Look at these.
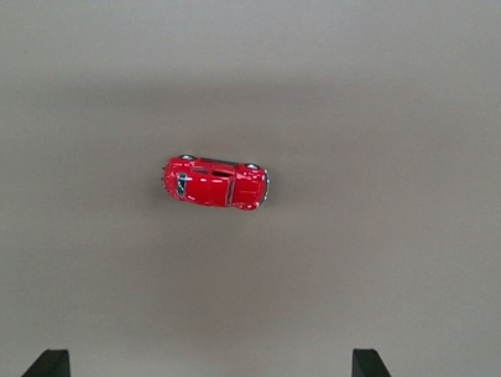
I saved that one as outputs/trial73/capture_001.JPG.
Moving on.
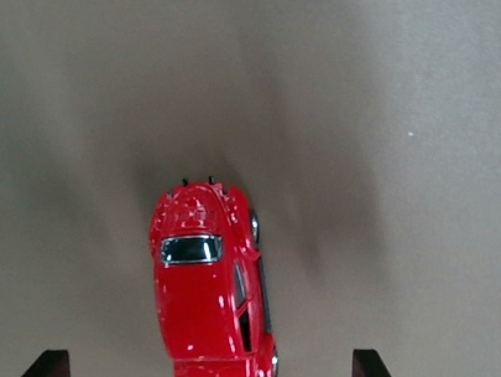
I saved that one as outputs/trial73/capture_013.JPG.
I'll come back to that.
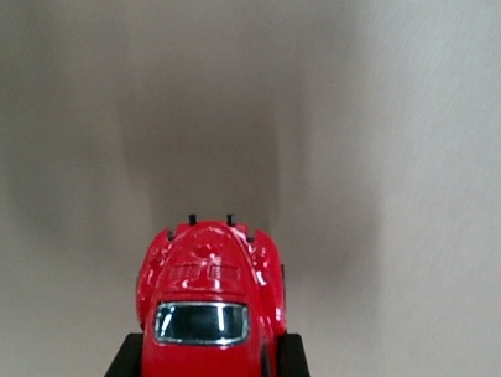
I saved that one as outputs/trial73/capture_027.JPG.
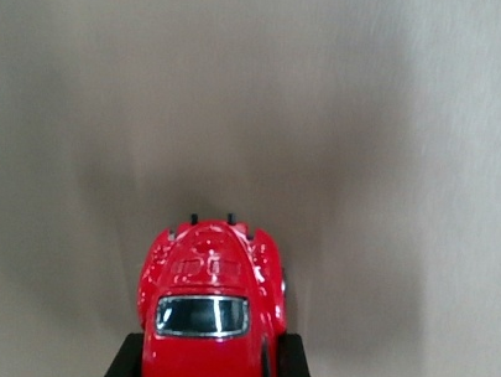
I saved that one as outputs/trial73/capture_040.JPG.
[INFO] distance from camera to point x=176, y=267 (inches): 5.3
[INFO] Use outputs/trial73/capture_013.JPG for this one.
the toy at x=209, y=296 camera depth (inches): 6.7
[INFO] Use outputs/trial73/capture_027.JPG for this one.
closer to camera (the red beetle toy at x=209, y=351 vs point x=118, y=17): red beetle toy at x=209, y=351
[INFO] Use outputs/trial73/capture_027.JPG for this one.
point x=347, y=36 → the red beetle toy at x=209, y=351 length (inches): 4.0
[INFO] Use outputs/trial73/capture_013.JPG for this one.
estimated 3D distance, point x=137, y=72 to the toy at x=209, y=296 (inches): 3.5
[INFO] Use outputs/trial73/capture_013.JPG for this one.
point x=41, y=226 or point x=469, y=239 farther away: point x=41, y=226
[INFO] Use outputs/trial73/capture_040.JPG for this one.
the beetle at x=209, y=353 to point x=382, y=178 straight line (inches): 3.0
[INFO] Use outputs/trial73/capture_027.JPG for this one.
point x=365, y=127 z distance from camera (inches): 6.2
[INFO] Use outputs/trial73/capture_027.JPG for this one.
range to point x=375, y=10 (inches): 5.8
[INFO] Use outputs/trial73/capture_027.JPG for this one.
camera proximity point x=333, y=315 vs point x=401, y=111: point x=401, y=111
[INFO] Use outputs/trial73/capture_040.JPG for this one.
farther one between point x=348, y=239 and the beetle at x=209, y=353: point x=348, y=239
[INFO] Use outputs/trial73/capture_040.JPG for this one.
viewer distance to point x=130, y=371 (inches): 5.4
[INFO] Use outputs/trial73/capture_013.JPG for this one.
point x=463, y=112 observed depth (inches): 6.8
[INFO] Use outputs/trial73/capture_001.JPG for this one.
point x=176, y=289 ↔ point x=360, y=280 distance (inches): 7.6
